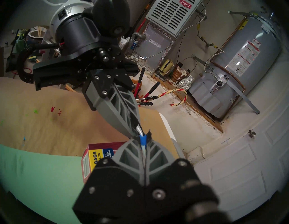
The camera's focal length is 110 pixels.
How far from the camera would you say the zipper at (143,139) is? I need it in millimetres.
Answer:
Depth: 121 millimetres.
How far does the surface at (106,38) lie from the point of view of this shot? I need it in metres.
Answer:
Estimated at 0.126 metres.
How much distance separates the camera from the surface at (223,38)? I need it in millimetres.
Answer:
I'd estimate 1321 millimetres.
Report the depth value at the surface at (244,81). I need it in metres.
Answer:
That's 1.026 metres.
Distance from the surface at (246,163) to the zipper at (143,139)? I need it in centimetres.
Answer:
That's roughly 124.4 centimetres.
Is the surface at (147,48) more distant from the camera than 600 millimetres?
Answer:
Yes
